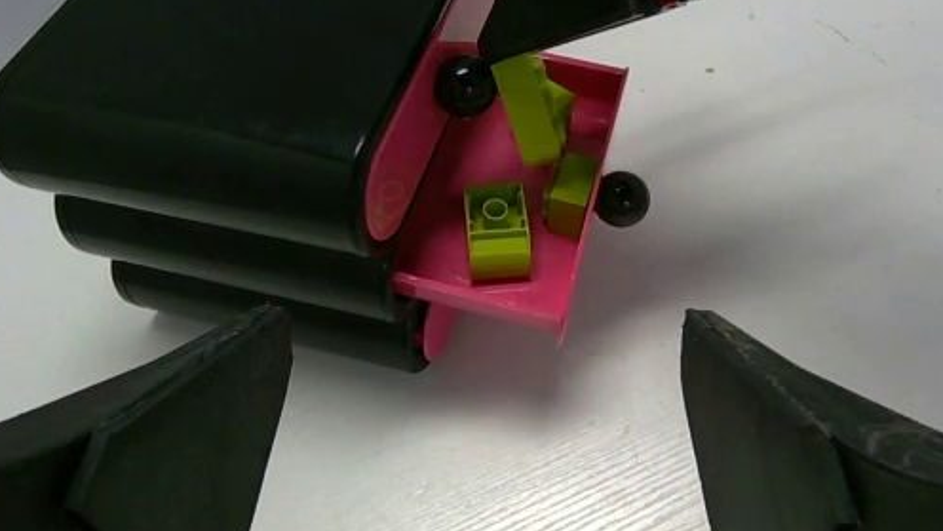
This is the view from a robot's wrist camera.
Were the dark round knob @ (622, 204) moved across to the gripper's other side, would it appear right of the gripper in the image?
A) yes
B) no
B
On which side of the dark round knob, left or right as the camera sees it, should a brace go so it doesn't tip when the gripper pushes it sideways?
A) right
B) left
A
